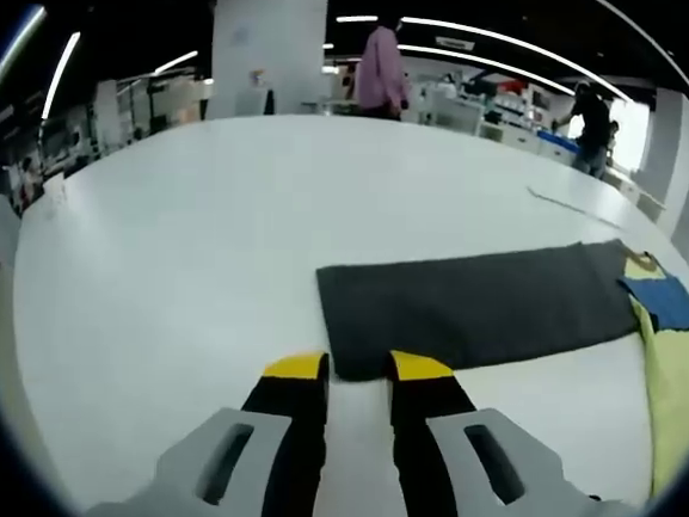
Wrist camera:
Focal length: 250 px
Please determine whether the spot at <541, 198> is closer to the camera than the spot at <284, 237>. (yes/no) no
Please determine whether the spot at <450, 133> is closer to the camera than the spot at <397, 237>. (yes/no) no
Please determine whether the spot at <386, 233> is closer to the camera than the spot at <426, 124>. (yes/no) yes
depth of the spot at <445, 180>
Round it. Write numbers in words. thirty-seven centimetres
